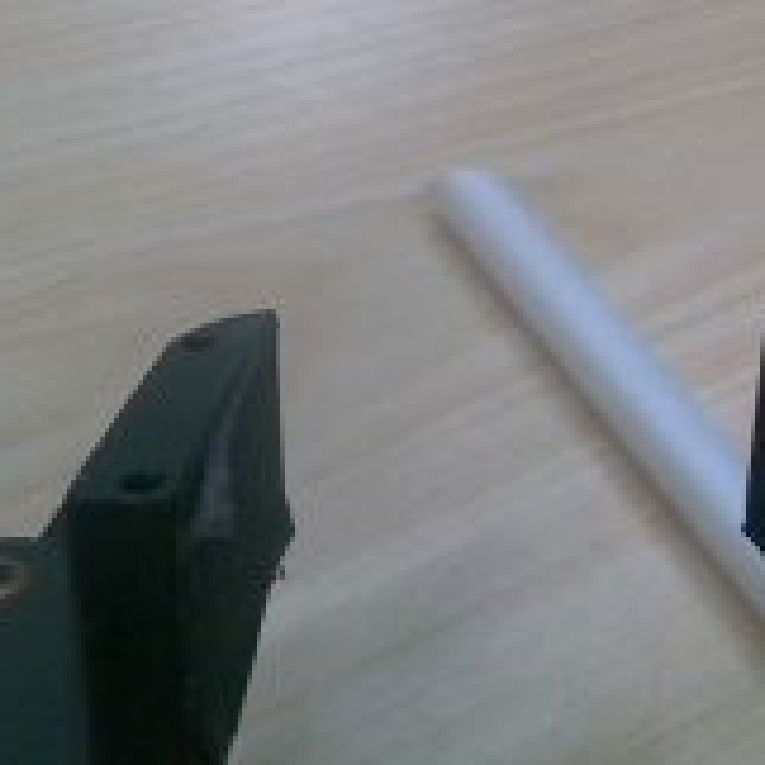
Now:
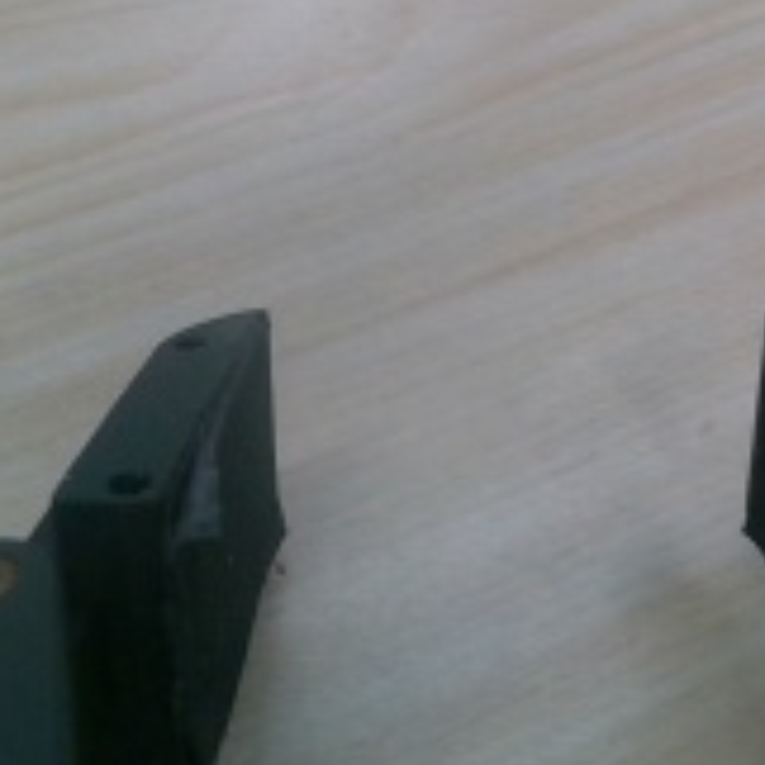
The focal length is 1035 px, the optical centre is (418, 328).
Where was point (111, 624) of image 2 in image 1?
on the gripper
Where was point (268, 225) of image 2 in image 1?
hidden
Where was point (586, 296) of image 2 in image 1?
[471, 680]
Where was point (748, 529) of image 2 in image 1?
on the gripper
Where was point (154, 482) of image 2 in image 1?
on the gripper
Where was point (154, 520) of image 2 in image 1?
on the gripper
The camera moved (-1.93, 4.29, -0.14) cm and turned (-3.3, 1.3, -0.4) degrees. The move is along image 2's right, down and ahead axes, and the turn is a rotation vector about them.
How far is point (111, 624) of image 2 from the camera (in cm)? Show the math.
Same point in image 1: it moves with the camera, so can't triangulate
Depth by eye ≈ 7.0 cm
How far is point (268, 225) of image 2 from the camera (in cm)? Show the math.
Same point in image 1: hidden, so can't triangulate
Depth by eye ≈ 14.1 cm
